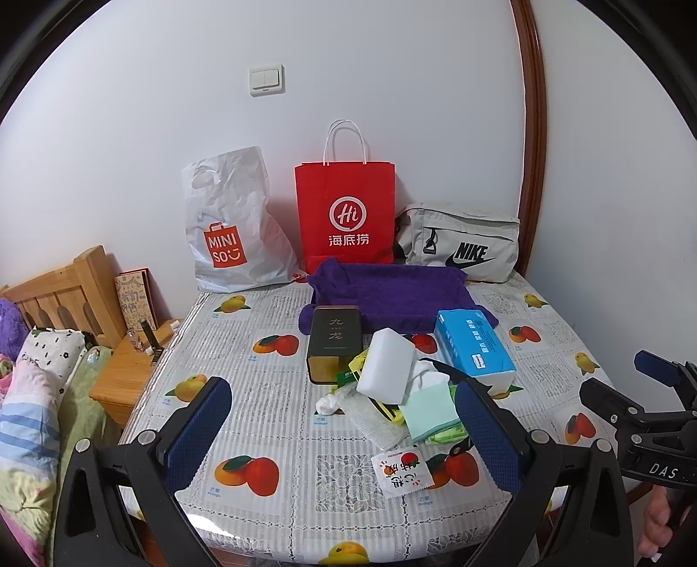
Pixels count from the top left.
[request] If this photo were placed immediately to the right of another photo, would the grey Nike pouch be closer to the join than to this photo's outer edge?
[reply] no
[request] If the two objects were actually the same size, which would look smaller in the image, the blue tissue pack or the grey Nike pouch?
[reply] the grey Nike pouch
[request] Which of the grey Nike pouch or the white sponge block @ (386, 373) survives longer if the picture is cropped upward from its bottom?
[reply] the grey Nike pouch
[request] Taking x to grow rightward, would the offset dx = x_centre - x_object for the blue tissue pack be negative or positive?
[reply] negative
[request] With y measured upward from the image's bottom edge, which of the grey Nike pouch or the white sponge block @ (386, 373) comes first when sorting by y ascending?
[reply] the white sponge block
